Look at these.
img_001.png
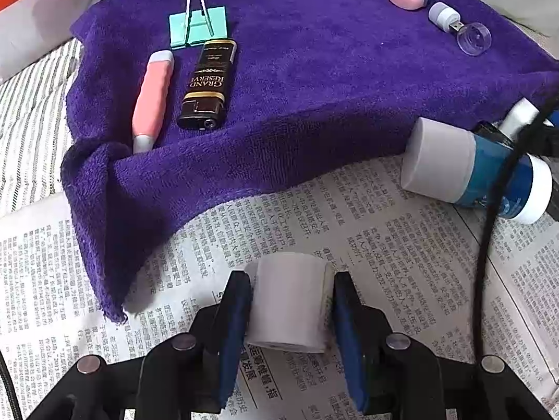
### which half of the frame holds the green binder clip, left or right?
left

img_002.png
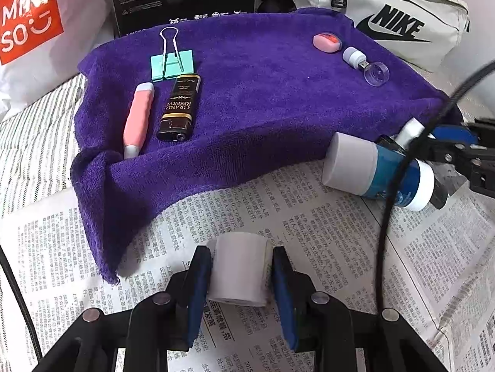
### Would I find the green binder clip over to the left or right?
left

